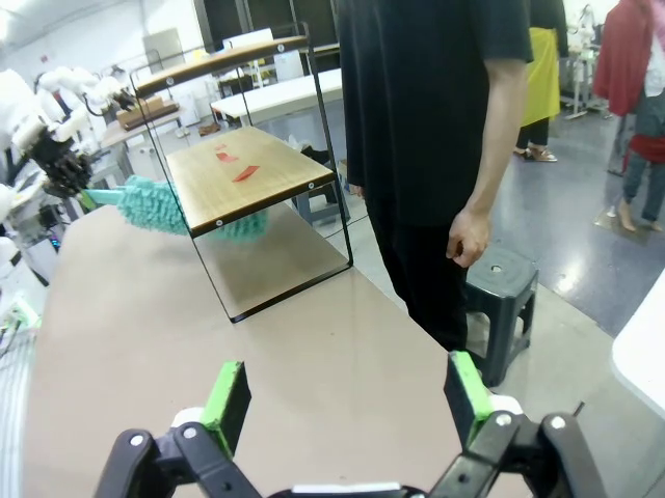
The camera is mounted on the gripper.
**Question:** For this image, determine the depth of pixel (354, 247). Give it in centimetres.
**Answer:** 222.8

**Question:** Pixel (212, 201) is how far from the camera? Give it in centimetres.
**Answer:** 48.3

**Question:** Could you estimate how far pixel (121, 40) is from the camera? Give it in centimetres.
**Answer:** 455.4

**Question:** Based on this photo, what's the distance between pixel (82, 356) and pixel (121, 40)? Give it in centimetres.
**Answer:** 618.1

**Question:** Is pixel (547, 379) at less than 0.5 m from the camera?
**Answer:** Nope

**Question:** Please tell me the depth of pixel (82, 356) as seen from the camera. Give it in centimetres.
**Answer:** 50.9

